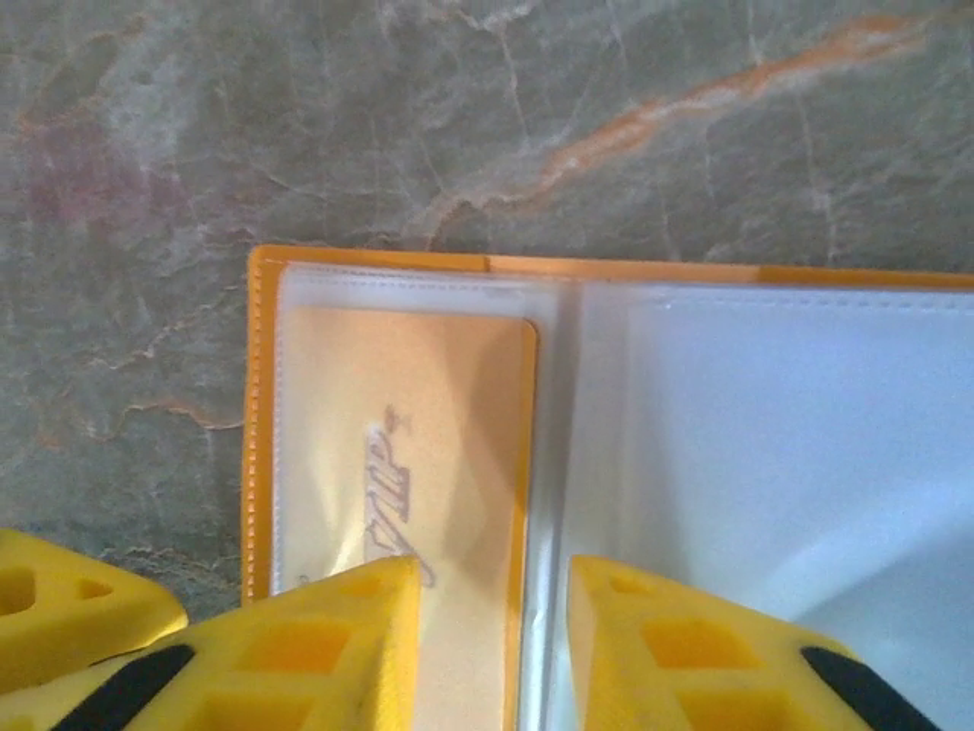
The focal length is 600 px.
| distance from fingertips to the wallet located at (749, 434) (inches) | 2 |
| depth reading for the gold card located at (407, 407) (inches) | 4 |
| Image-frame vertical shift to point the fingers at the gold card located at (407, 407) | up |
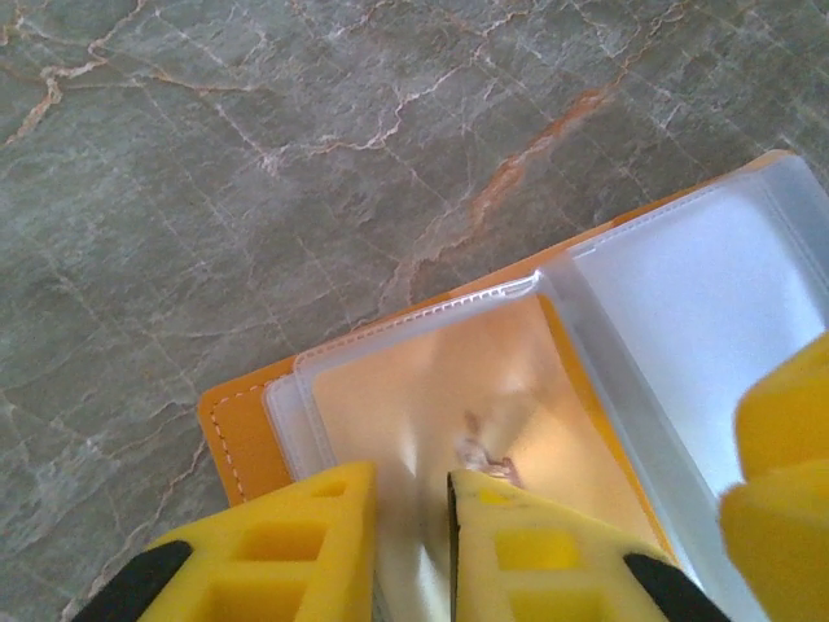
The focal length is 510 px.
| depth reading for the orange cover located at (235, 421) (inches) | 4 |
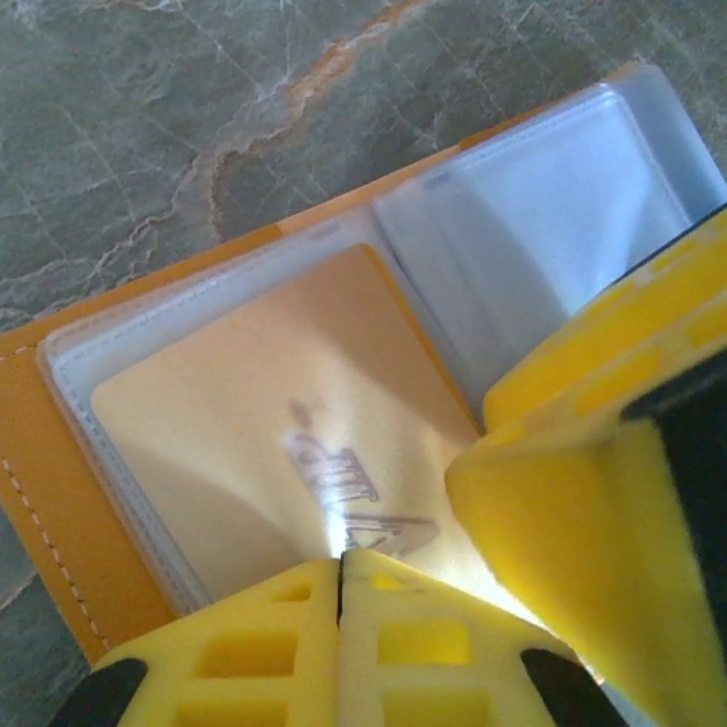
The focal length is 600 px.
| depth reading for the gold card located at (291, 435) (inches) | 4 |
